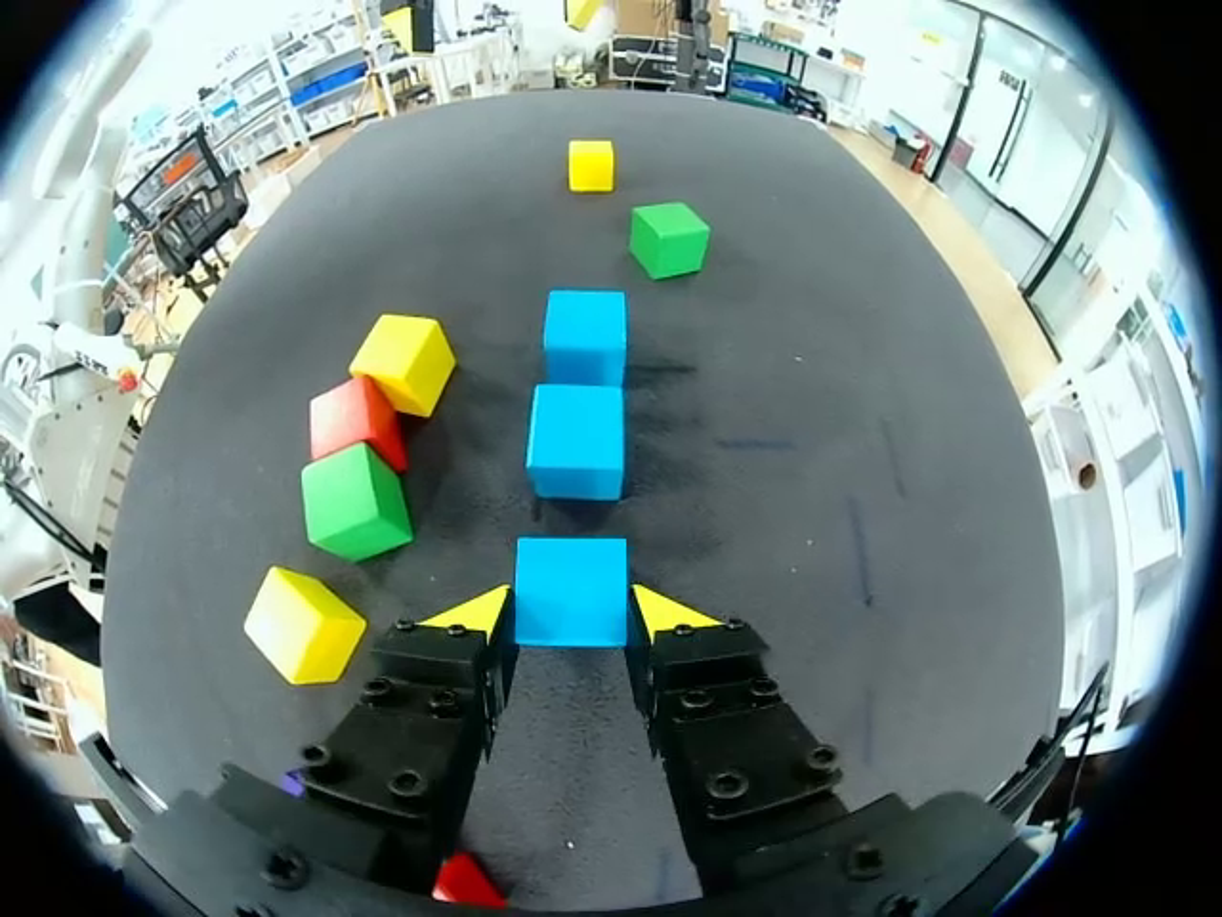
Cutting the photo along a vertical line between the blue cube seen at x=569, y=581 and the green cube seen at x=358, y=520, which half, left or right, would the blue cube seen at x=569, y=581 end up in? Right
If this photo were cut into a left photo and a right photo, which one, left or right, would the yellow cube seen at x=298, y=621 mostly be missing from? Right
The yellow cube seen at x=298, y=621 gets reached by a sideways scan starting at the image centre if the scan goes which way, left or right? Left
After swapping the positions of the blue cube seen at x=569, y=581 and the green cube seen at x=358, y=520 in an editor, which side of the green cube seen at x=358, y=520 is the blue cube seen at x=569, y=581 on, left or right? Left
